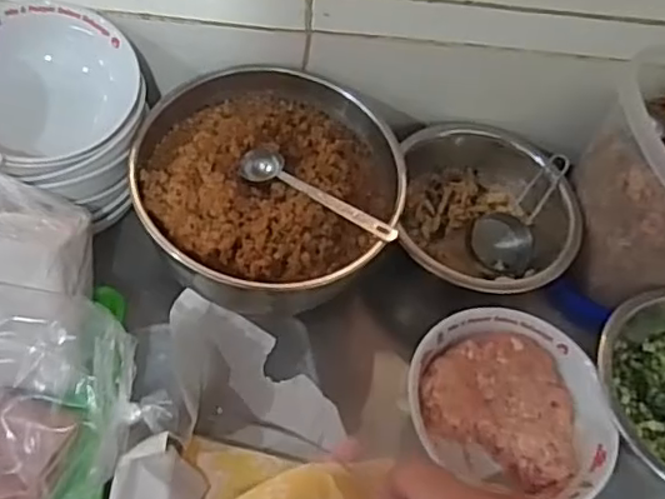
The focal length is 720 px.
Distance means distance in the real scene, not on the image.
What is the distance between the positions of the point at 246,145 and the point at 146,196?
9.7cm

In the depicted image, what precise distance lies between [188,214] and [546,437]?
31.2 centimetres

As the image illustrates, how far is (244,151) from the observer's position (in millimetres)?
581

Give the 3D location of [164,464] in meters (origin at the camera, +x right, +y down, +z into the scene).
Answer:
(-0.118, 0.147, 0.501)

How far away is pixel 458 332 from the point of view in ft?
1.917

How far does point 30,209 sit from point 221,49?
0.210 m

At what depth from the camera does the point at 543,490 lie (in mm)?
556

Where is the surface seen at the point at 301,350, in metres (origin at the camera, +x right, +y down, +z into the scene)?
(-0.027, 0.082, 0.601)

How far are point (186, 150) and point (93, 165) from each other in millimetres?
75

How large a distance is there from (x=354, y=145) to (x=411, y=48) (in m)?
0.095

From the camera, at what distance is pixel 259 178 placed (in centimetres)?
58.2

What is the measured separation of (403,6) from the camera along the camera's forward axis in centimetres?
61.8

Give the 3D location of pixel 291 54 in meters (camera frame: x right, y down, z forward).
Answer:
(-0.036, -0.167, 0.600)

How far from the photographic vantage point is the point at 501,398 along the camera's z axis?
1.865 feet

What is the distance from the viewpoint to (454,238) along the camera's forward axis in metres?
0.651

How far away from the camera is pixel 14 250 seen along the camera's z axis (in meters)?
0.478

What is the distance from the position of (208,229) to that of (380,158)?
16.3 cm

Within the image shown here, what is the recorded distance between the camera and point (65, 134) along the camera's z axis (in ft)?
1.843
